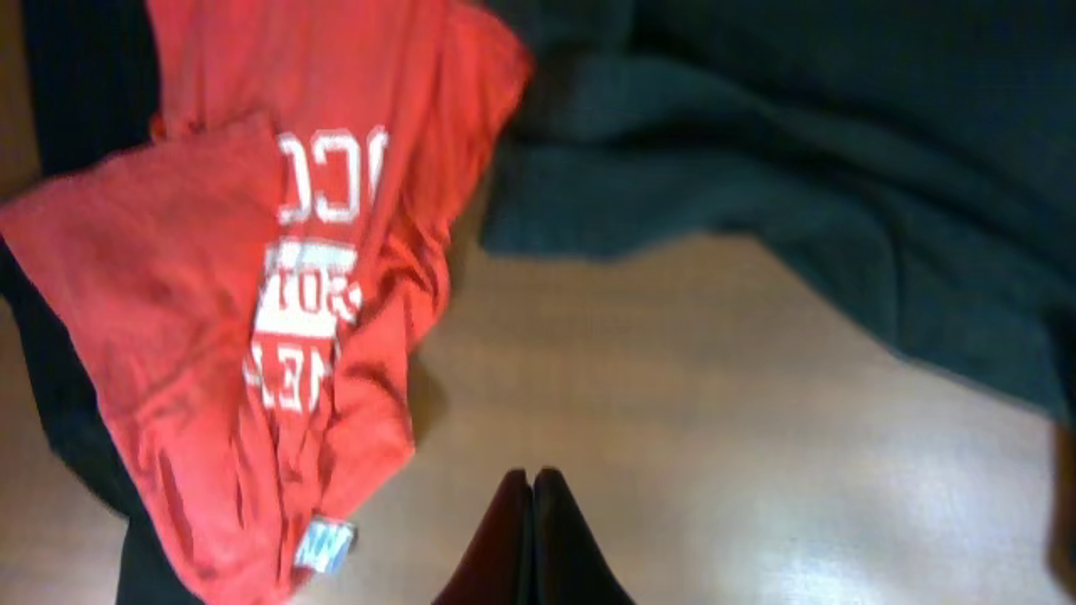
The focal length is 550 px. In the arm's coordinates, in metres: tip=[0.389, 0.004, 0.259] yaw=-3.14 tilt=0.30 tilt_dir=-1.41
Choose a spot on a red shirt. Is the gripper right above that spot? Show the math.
Red shirt: at (288, 268)
Going straight down, the gripper lands at: (558, 288)
Gap right in the picture ≈ -0.168 m
Gap up in the picture ≈ 0.013 m
Picture right, in the arm's axes = (cos(yaw), sin(yaw)) = (cos(-3.14), sin(-3.14)) = (-1.000, -0.002)
Picture up, in the arm's axes = (-sin(yaw), cos(yaw)) = (0.002, -1.000)
Move = gap right · picture right + gap up · picture up = -0.168 · (-1.000, -0.002) + 0.013 · (0.002, -1.000) = (0.168, -0.013) m
Goal = tip + move = (0.389, 0.004) + (0.168, -0.013) = (0.557, -0.009) m
Length of the move = √(0.168² + (-0.013)²) = 0.169 m
Lined up (within 0.02 m)? 0.169 ≥ 0.02, so no
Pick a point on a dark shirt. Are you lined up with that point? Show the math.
Dark shirt: at (807, 168)
Going straight down, the gripper lands at: (558, 288)
Gap right in the picture ≈ 0.153 m
Gap up in the picture ≈ 0.078 m
Picture right, in the arm's axes = (cos(yaw), sin(yaw)) = (cos(-3.14), sin(-3.14)) = (-1.000, -0.002)
Picture up, in the arm's axes = (-sin(yaw), cos(yaw)) = (0.002, -1.000)
Move = gap right · picture right + gap up · picture up = 0.153 · (-1.000, -0.002) + 0.078 · (0.002, -1.000) = (-0.153, -0.078) m
Goal = tip + move = (0.389, 0.004) + (-0.153, -0.078) = (0.236, -0.074) m
Length of the move = √((-0.153)² + (-0.078)²) = 0.172 m
Lined up (within 0.02 m)? 0.172 ≥ 0.02, so no
